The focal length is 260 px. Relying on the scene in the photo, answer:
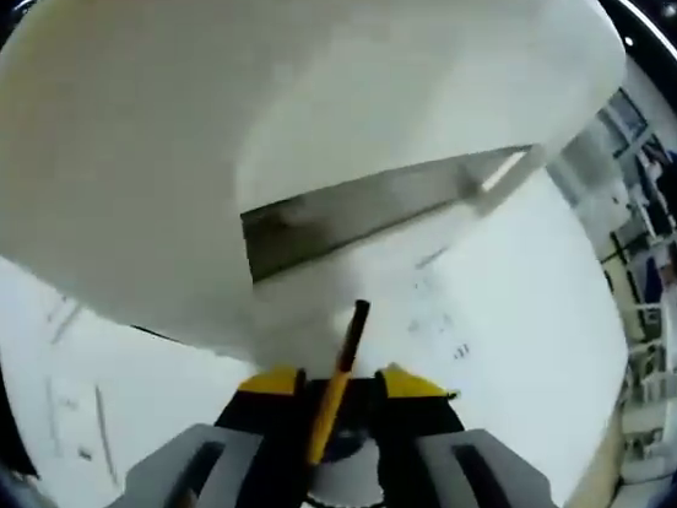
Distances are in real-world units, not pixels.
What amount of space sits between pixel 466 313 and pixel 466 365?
6.1 cm

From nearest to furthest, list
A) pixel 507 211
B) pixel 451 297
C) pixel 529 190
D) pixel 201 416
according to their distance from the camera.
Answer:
pixel 201 416
pixel 451 297
pixel 507 211
pixel 529 190

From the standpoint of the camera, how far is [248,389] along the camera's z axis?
3.22 inches

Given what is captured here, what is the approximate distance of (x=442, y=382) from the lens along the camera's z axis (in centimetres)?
23.1

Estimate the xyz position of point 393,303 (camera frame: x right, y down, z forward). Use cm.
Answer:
(5.5, 5.1, 25.6)

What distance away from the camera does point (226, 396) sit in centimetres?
18.4

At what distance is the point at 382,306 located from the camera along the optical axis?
252 mm

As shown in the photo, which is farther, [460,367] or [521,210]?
[521,210]

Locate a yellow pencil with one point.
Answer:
[336, 374]

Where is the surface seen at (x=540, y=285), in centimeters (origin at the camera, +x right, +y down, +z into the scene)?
(32.6, 5.3, 32.5)

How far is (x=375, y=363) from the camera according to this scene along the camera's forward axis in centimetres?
22.5

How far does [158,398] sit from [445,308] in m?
0.306

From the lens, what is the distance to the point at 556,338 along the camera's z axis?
0.957 ft

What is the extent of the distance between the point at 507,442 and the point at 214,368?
34.9cm

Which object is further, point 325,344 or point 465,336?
point 465,336

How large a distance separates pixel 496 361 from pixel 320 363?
213 mm

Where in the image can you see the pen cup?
[345,500]

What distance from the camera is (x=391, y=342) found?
23.8 cm

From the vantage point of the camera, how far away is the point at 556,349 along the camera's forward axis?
28.3 centimetres
